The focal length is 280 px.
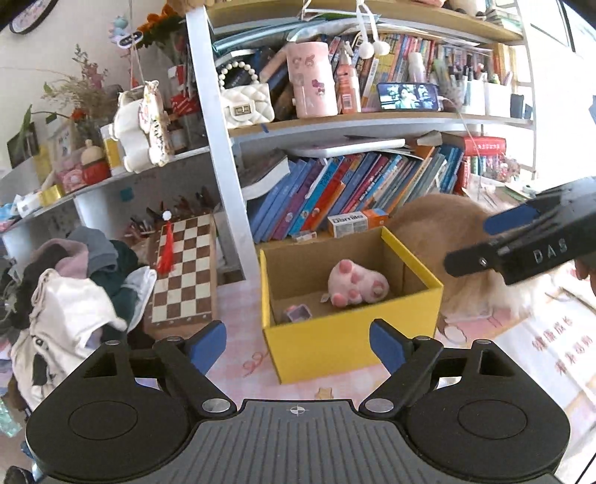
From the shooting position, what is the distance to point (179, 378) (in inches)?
2.73

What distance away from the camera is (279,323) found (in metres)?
0.496

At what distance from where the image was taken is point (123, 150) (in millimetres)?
469

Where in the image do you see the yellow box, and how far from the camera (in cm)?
(346, 341), 34.4 cm

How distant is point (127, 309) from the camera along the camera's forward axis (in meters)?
0.451

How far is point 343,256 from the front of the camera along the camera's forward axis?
526mm

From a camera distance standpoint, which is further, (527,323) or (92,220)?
(92,220)

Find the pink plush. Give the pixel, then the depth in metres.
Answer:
(356, 283), 0.468 metres

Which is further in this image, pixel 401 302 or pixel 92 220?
pixel 92 220

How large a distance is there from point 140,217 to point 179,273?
35.7 cm

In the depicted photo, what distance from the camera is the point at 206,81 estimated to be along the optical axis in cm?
43.4

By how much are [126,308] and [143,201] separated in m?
0.471

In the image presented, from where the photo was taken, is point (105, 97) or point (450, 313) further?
point (105, 97)

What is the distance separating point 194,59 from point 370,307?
0.532 metres

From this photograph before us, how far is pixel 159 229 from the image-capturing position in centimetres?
60.5

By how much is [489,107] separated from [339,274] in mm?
626

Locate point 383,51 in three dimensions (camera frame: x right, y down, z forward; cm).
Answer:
(16.5, -40.2, 41.6)

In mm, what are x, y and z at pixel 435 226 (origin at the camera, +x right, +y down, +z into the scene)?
(248, -55, 462)

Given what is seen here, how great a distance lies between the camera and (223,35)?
0.480 m
